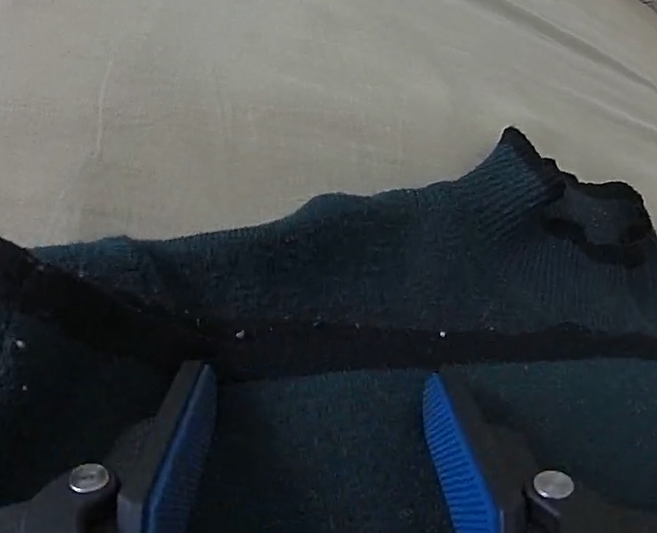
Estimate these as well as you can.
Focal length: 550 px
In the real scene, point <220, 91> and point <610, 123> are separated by 30.6 cm, point to point.
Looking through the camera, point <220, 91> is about 18.7 cm away.
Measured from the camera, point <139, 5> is 19.9 cm away.
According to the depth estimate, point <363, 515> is 10.5 cm from the camera.
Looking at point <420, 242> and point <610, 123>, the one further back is point <610, 123>.
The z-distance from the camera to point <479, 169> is 19.6 cm.
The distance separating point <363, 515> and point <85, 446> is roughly 5.7 cm.
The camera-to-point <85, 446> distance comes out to 9.3 cm.
